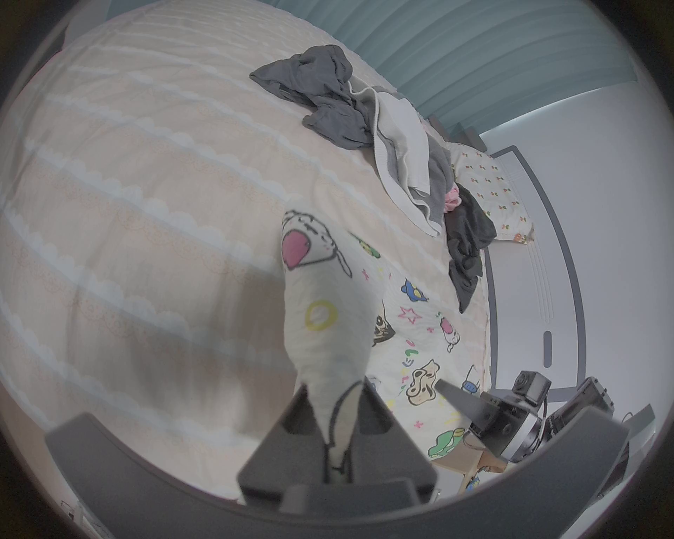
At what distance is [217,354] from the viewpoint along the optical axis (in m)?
0.12

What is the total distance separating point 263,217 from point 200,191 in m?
0.07

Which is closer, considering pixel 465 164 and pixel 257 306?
pixel 257 306

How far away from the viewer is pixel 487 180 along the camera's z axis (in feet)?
2.48

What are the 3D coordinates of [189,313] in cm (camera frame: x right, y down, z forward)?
(-11.3, 3.4, 11.5)

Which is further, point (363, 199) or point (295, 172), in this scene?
point (363, 199)

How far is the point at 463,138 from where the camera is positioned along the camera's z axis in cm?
102.8

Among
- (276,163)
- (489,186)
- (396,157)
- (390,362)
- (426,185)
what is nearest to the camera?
(390,362)

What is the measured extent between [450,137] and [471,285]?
1.45 meters

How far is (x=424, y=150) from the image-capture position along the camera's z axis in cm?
31.7

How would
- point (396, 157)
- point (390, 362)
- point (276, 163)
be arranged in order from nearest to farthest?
point (390, 362), point (276, 163), point (396, 157)

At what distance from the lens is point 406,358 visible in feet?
0.43

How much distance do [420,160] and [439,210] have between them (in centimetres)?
13.2

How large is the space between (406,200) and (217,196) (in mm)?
313

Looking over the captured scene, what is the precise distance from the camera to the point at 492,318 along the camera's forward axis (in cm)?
70.1

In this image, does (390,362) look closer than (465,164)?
Yes

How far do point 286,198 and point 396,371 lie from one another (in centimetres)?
19.7

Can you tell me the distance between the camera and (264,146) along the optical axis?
182 millimetres

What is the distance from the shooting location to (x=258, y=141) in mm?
179

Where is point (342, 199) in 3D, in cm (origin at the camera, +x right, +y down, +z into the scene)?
(0.8, -9.6, 23.8)

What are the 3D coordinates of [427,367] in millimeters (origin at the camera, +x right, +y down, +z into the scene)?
(81, 87, 139)

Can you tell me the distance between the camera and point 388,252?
0.895 ft

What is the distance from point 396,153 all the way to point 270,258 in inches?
12.18
